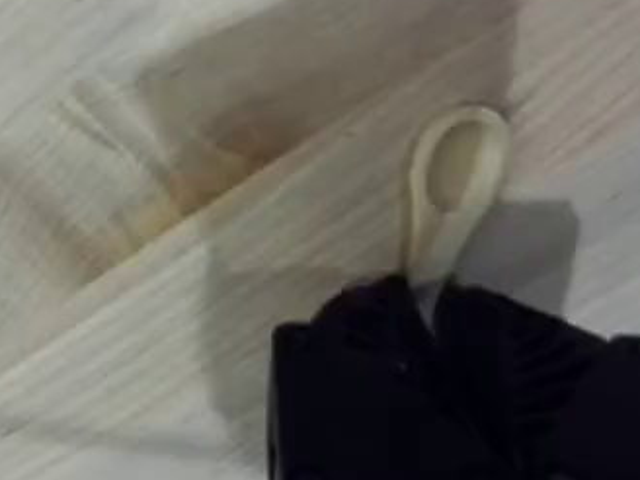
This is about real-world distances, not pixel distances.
straight-line distance the point at x=570, y=57 to the point at x=137, y=129 - 114 mm
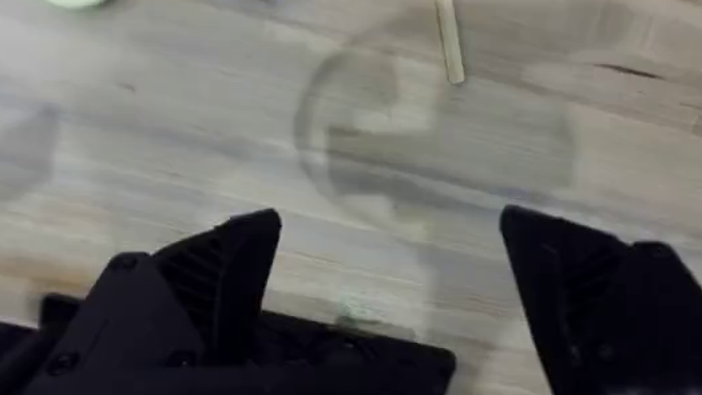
straight-line distance the wooden fork located at x=445, y=11 to the point at x=591, y=135 - 154 mm
